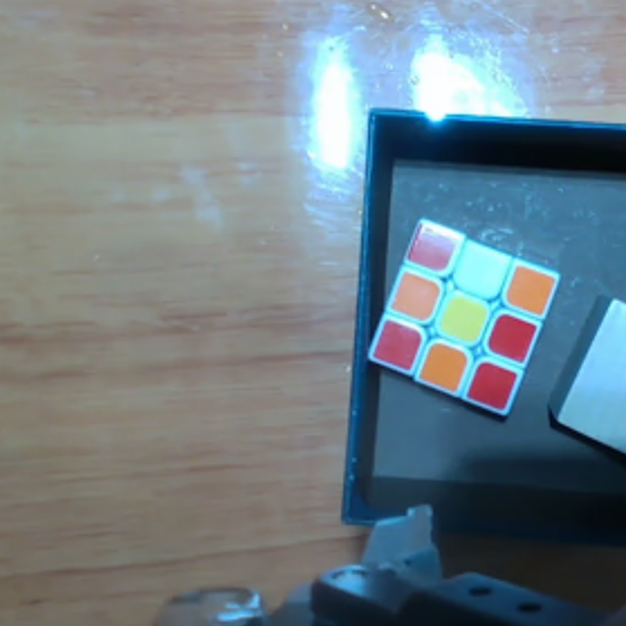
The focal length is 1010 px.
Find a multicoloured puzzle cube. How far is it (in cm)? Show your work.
Pixel: (461, 326)
Edge pixels: (394, 288), (533, 345)
Size in the image = sqrt((533 - 394)**2 + (345 - 288)**2) = 150 px
Actual size ~ 5.4 cm
Distance = focal length * actual size / size in the image = 1010 * 5.4 / 150 = 36.4 cm
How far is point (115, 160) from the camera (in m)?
0.43
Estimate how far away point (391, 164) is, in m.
0.41
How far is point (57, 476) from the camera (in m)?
0.43
